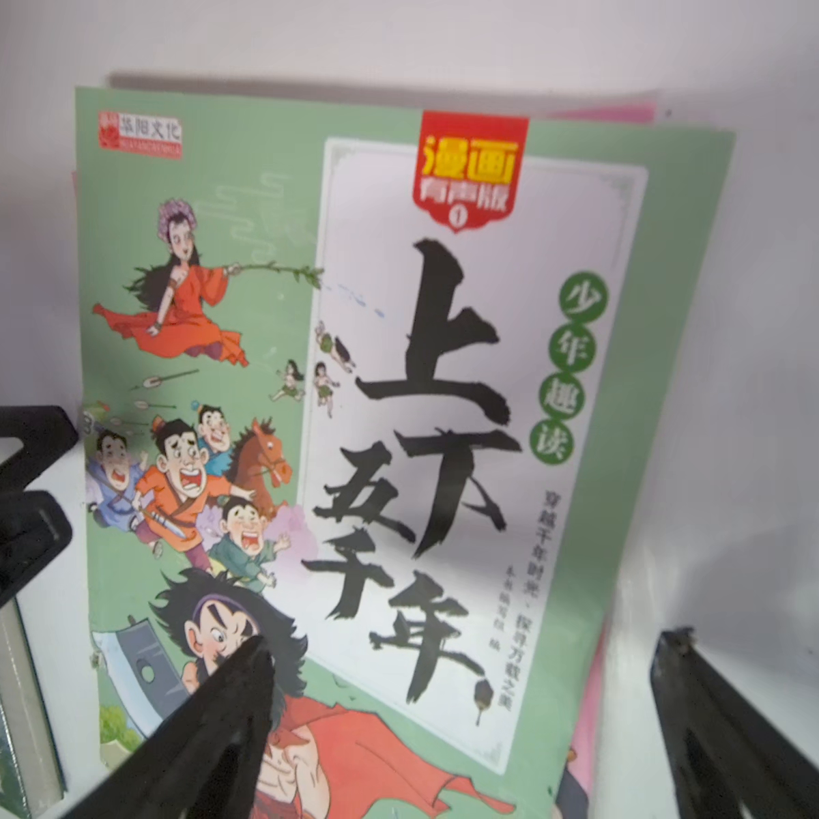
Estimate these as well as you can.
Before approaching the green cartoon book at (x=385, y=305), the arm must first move 0.7 inches to the left and 2.3 inches up.
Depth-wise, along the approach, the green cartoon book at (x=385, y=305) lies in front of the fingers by 1.8 inches.
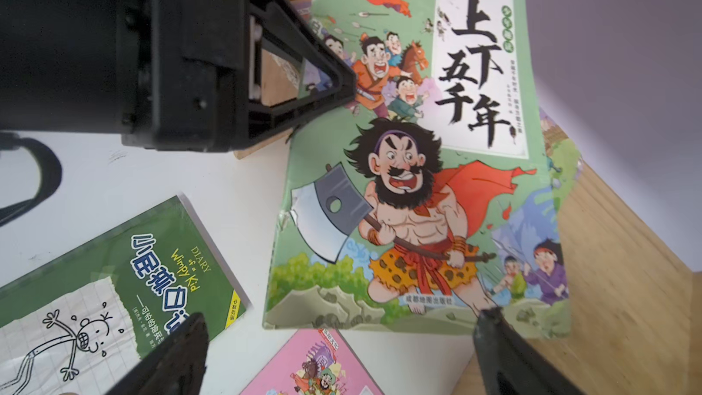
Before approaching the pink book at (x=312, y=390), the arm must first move 1.1 inches to the left and 9.4 inches down.
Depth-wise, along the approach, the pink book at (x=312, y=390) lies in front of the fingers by 4.2 inches.
